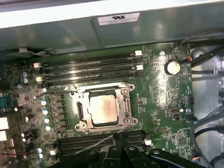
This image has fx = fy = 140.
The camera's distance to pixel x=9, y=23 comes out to 6.6 cm.
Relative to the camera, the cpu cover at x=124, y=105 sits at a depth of 21.5 cm.
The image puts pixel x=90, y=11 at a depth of 6.5 cm.
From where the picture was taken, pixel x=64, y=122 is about 21.8 cm away.
